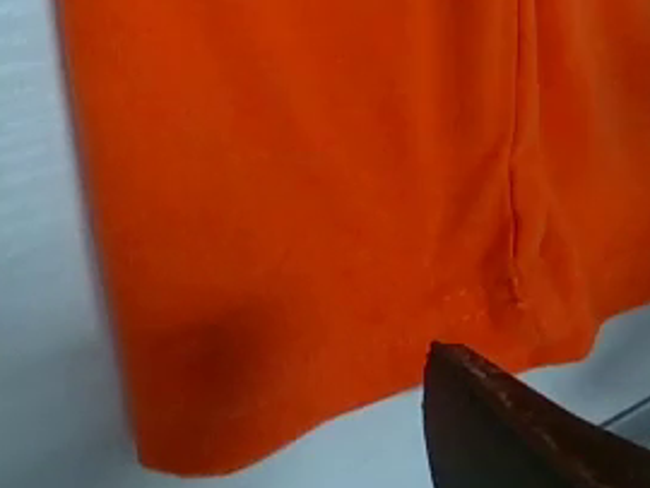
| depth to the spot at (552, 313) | 25cm |
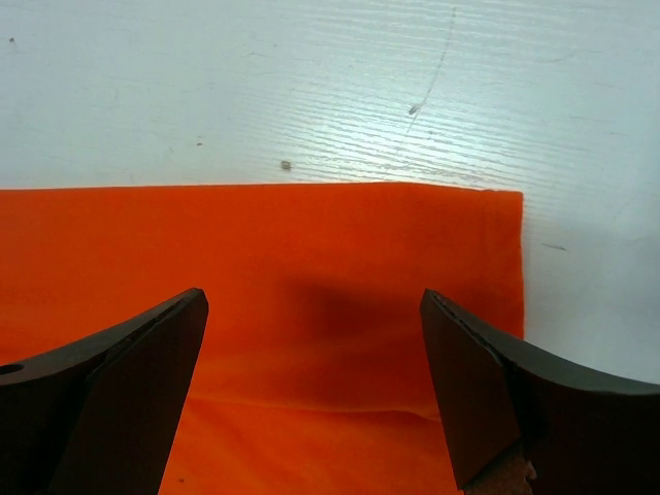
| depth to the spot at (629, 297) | 19cm |
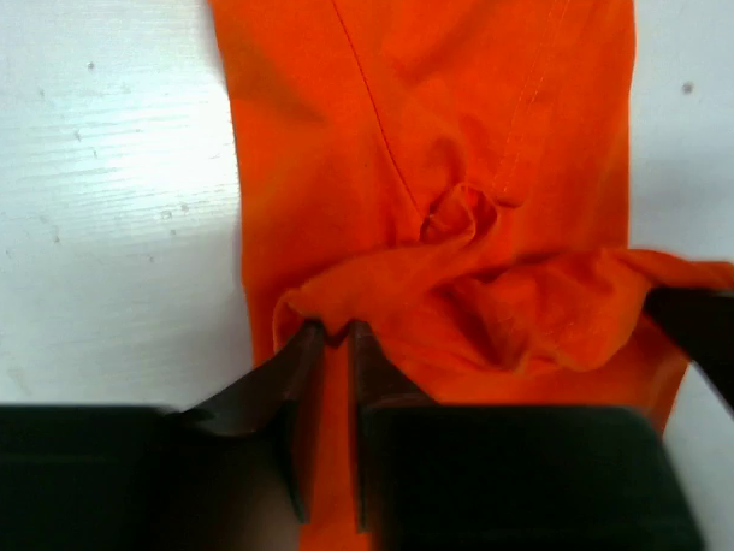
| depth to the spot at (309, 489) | 12cm |
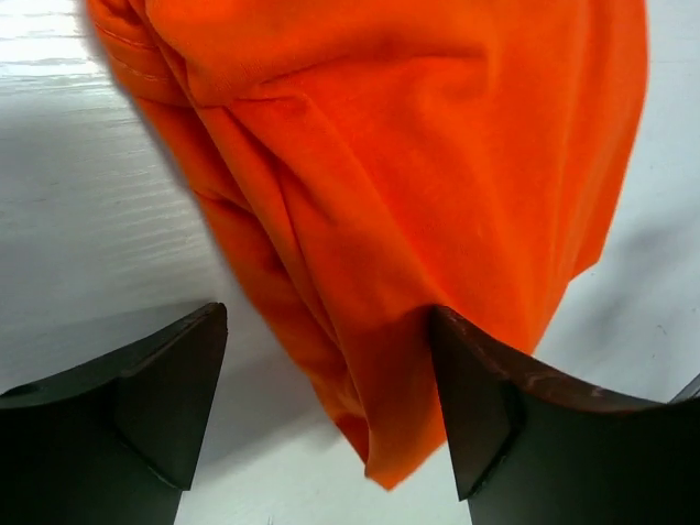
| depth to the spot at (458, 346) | 11cm |
